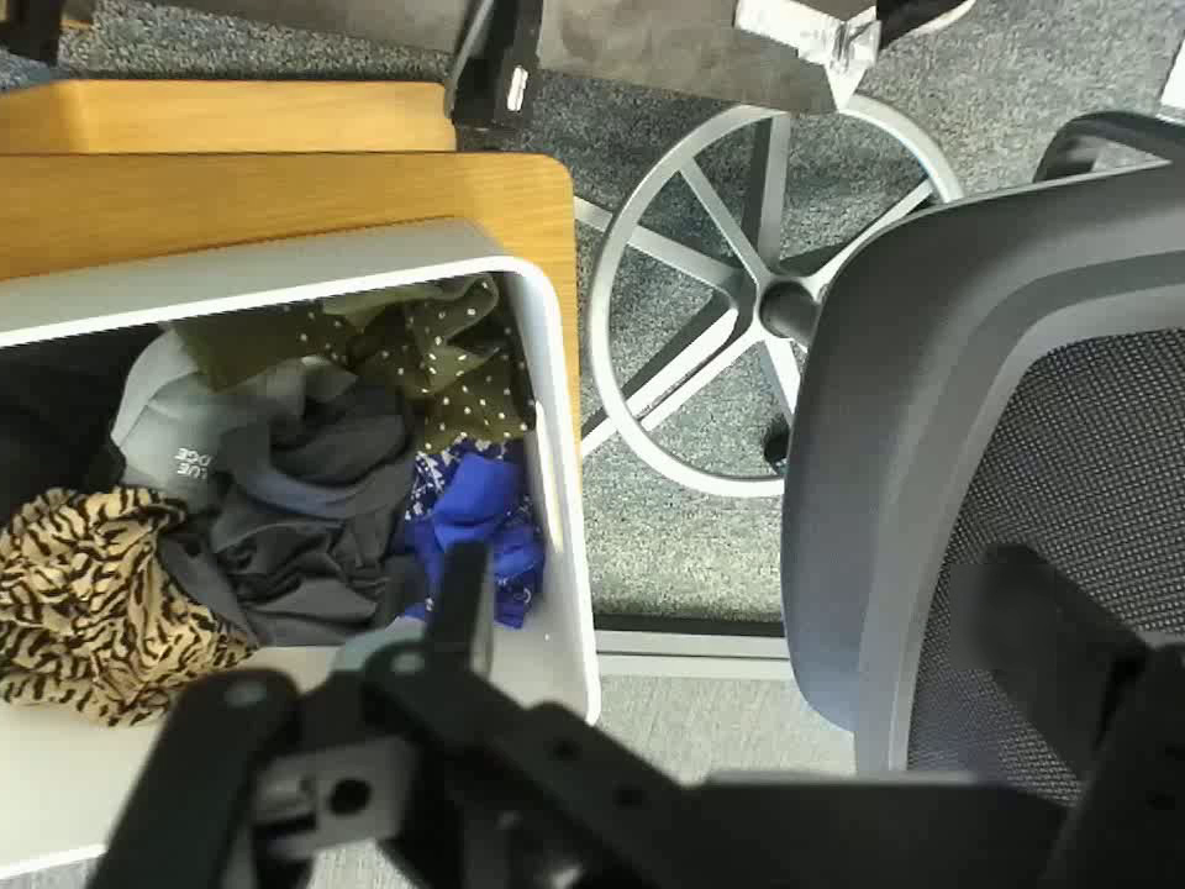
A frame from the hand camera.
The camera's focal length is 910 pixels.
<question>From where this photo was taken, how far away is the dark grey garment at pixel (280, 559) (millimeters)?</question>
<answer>483 mm</answer>
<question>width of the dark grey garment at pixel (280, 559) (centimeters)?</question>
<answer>13.2 cm</answer>
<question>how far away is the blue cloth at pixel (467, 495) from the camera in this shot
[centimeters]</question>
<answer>54.8 cm</answer>
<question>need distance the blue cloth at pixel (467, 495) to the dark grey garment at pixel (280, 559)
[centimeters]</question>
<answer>11.7 cm</answer>
